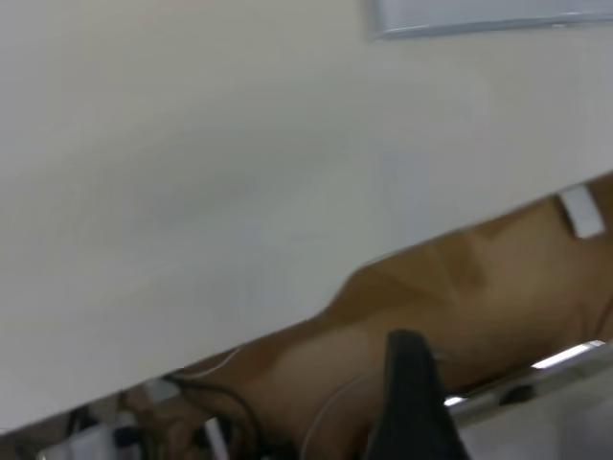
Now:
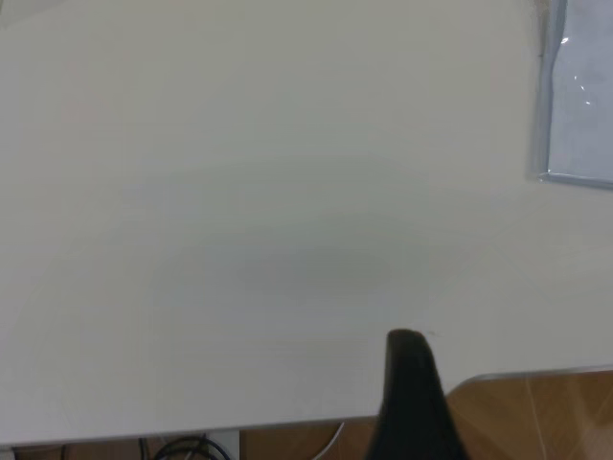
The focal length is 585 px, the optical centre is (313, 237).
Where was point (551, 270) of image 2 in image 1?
[410, 136]
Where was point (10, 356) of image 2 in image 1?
out of view
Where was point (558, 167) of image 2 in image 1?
[395, 21]
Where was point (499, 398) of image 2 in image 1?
hidden
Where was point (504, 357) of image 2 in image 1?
[383, 238]
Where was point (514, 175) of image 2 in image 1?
[354, 41]
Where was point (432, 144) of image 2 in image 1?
[260, 24]
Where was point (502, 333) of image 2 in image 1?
[377, 214]
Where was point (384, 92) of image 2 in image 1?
out of view
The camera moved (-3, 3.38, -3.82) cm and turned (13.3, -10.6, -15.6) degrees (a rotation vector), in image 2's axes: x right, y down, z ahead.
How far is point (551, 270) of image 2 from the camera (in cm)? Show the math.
Same point in image 1: (410, 136)
Lens distortion: small
With the camera's turn undone = (410, 136) rotated by (-13.3, 10.6, 15.6) degrees = (530, 316)
Parallax in y = 316 - 270 = 46 px
Pixels from centre = 316 - 237 = 79 px
Depth = (focal length * move down - pixels from centre * move ahead) / parallax = (585 * 3.38 - 79 * (-3.82)) / 46 = (1977.3 - (-301.78)) / 46 = 2279.08 / 46 = 49.5 cm
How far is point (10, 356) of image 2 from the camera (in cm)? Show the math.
Same point in image 1: out of view, so can't triangulate
Estimated depth: about 48.2 cm
